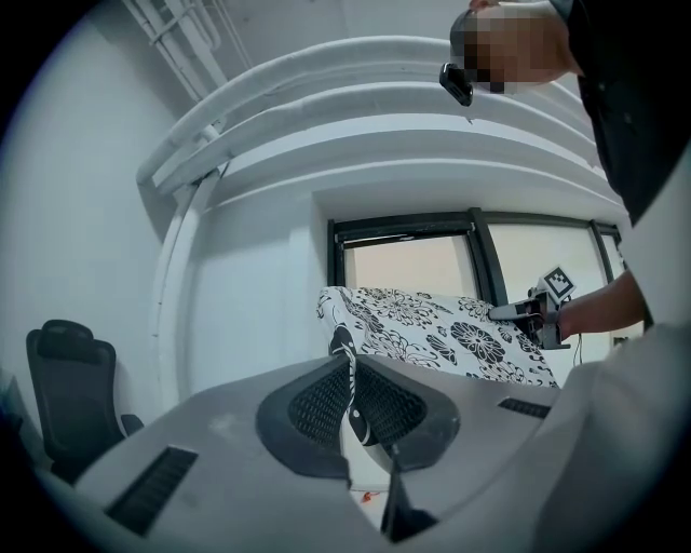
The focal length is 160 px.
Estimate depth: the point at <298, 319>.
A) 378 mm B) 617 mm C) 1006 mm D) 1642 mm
B) 617 mm
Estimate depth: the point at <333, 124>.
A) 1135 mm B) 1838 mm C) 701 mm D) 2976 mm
C) 701 mm
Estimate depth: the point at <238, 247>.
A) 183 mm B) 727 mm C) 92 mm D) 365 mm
B) 727 mm
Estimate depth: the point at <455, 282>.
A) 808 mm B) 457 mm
A) 808 mm
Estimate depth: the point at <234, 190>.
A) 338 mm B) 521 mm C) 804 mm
C) 804 mm
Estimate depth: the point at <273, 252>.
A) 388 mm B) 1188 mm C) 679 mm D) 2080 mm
C) 679 mm
